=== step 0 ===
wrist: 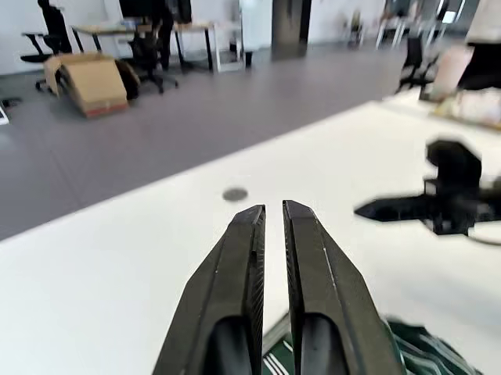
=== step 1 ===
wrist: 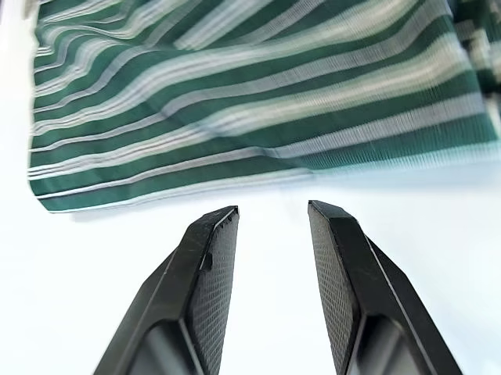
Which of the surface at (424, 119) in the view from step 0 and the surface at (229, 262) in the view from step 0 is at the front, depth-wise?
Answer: the surface at (229, 262) in the view from step 0
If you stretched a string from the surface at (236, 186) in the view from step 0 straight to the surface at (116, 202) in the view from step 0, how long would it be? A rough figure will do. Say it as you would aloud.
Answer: twenty-three centimetres
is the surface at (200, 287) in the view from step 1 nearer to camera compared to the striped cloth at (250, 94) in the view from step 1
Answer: yes
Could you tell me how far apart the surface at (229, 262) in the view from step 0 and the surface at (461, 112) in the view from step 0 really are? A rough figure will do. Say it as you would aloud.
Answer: one hundred eight centimetres
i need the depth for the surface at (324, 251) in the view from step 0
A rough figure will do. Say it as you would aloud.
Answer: seven centimetres
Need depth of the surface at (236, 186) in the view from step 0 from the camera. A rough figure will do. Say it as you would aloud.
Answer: fifty-one centimetres
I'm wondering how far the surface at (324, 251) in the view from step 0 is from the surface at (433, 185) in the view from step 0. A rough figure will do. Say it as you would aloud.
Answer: twenty-seven centimetres
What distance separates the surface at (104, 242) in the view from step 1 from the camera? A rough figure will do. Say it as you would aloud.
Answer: twenty-one centimetres
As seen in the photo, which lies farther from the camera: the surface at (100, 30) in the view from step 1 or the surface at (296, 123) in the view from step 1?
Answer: the surface at (100, 30) in the view from step 1
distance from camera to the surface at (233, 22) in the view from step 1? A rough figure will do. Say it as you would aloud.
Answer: sixteen centimetres
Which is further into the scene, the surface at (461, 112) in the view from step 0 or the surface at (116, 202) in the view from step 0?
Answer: the surface at (461, 112) in the view from step 0
